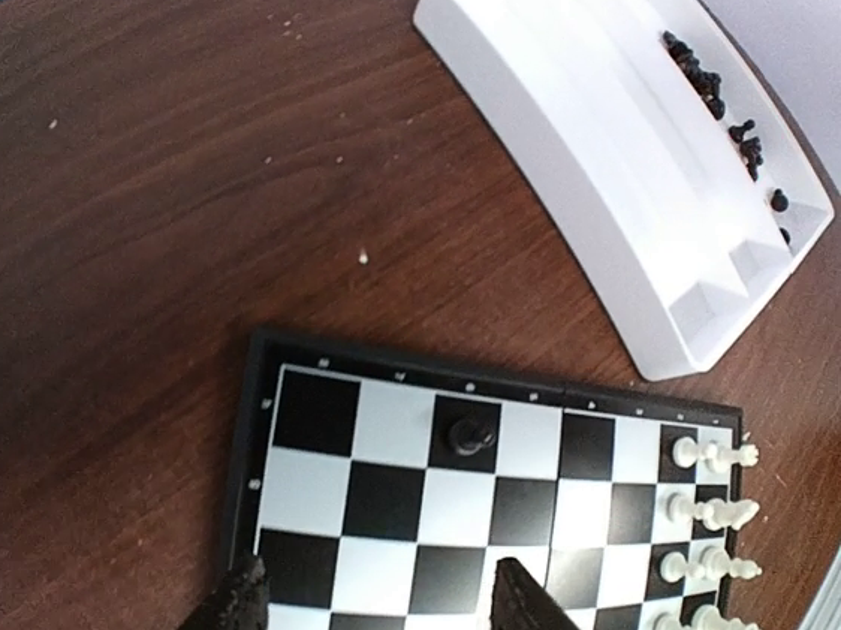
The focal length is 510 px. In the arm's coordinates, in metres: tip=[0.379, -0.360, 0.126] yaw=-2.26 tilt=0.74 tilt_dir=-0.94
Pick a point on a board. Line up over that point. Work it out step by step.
Board: pixel (380, 530)
Going straight down, the gripper lands at: (325, 527)
Gap right in the image ≈ 0.023 m
Gap up in the image ≈ -0.002 m
Image right, in the arm's axes = (cos(yaw), sin(yaw)) = (cos(-2.26), sin(-2.26)) = (-0.636, -0.772)
Image up, in the arm's axes = (-sin(yaw), cos(yaw)) = (0.772, -0.636)
Move = gap right × image right + gap up × image up = 0.023 × (-0.636, -0.772) + (-0.002) × (0.772, -0.636) = (-0.016, -0.016) m
Goal = tip + move = (0.379, -0.360) + (-0.016, -0.016) = (0.363, -0.376) m
Length of the move = √((-0.016)² + (-0.016)²) = 0.023 m
Lined up to begin with (within 0.02 m)? 0.023 ≥ 0.02, so no
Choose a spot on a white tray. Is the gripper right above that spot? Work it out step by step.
White tray: pixel (549, 44)
Going straight down, the gripper lands at: (325, 527)
Gap right in the image ≈ 0.140 m
Gap up in the image ≈ 0.291 m
Image right, in the arm's axes = (cos(yaw), sin(yaw)) = (cos(-2.26), sin(-2.26)) = (-0.636, -0.772)
Image up, in the arm's axes = (-sin(yaw), cos(yaw)) = (0.772, -0.636)
Move = gap right × image right + gap up × image up = 0.140 × (-0.636, -0.772) + 0.291 × (0.772, -0.636) = (0.136, -0.293) m
Goal = tip + move = (0.379, -0.360) + (0.136, -0.293) = (0.515, -0.653) m
Length of the move = √(0.136² + (-0.293)²) = 0.323 m
Lined up (within 0.02 m)? 0.323 ≥ 0.02, so no
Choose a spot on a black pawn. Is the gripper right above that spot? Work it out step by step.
Black pawn: pixel (470, 437)
Going straight down, the gripper lands at: (325, 527)
Gap right in the image ≈ 0.059 m
Gap up in the image ≈ 0.036 m
Image right, in the arm's axes = (cos(yaw), sin(yaw)) = (cos(-2.26), sin(-2.26)) = (-0.636, -0.772)
Image up, in the arm's axes = (-sin(yaw), cos(yaw)) = (0.772, -0.636)
Move = gap right × image right + gap up × image up = 0.059 × (-0.636, -0.772) + 0.036 × (0.772, -0.636) = (-0.010, -0.068) m
Goal = tip + move = (0.379, -0.360) + (-0.010, -0.068) = (0.369, -0.428) m
Length of the move = √((-0.010)² + (-0.068)²) = 0.069 m
Lined up (within 0.02 m)? 0.069 ≥ 0.02, so no
